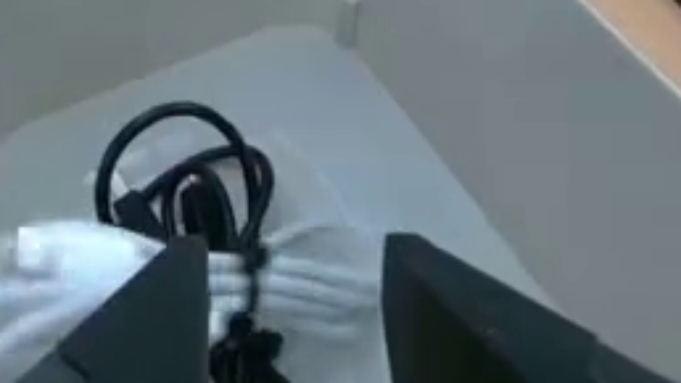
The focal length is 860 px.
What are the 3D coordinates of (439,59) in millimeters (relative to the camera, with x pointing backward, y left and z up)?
(-229, -25, 35)

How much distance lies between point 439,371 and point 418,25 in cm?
15.4

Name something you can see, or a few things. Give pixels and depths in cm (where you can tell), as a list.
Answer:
- bin [568, 6]: 18.1 cm
- thin black coil [188, 173]: 22.6 cm
- whitish cable [56, 286]

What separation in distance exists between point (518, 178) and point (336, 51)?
0.239ft

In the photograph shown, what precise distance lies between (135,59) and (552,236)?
126 mm

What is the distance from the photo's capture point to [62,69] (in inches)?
9.21

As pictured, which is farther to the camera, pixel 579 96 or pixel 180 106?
pixel 180 106

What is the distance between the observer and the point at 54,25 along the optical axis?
0.724 ft

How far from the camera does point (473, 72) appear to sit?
0.720ft

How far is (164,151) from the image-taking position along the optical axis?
240 mm

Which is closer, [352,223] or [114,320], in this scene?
[114,320]

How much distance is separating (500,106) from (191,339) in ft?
0.496

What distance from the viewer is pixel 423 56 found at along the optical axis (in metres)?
0.236

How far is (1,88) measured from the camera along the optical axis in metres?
0.225

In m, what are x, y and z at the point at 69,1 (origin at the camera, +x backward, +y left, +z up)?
(-0.219, 0.072, 0.051)

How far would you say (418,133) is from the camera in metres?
0.251

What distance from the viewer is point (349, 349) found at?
21.8 cm
